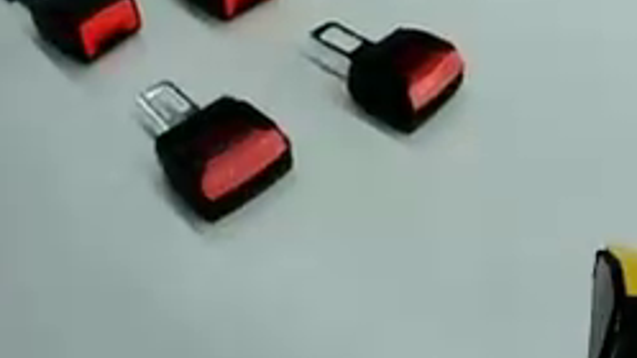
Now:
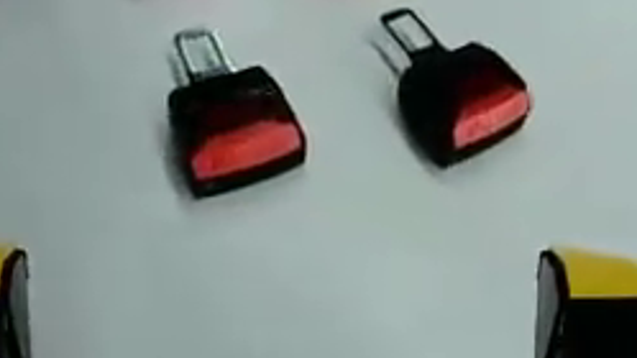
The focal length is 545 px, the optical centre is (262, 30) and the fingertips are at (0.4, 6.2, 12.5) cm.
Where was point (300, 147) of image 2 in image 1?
[287, 149]
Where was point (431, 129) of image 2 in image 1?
[387, 105]
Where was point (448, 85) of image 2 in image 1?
[390, 66]
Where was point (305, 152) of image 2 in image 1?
[291, 153]
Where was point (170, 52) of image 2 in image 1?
[136, 109]
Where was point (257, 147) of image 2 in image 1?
[252, 158]
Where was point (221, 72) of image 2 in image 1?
[193, 111]
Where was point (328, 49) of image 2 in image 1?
[275, 72]
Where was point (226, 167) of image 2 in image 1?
[232, 183]
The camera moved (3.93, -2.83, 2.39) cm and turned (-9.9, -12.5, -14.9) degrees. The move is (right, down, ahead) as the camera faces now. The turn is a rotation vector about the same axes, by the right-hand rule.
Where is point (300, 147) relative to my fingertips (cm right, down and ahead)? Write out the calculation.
In image 1: (287, 149)
Lens distortion: small
Without the rotation = (287, 149) rotated by (9.9, 12.5, 14.9) degrees = (386, 74)
Disparity in x = 386 - 300 = 86 px
Pixels from centre = 386 - 262 = 124 px
Depth = (focal length × move right - pixels from centre × move ahead) / disparity = (545 × 3.93 - 124 × 2.39) / 86 = (2141.85 - 296.36) / 86 = 1845.49 / 86 = 21.5 cm
Right of the camera = (x - centre x) × depth / focal length = (300 - 262) × 21.5 / 545 = 1.5 cm
Down from the camera = (y - centre y) × depth / focal length = (147 - 30) × 21.5 / 545 = 4.6 cm
From the fingertips = (right, down, depth) - fingertips = (1.5, 4.6, 21.5) - (0.4, 6.2, 12.5) = (1.1, -1.6, 9.0) cm
Between the fingers? no
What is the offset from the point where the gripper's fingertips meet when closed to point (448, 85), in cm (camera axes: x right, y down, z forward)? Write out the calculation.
In image 1: (390, 66)
Lens distortion: too large to triangulate
Estimated depth ≈ 22.6 cm
Right of the camera ≈ 8.1 cm
Down from the camera ≈ 2.4 cm
From the fingertips = (right, down, depth) - fingertips = (8.1, 2.4, 22.6) - (0.4, 6.2, 12.5) = (7.7, -3.8, 10.1) cm
Between the fingers? no
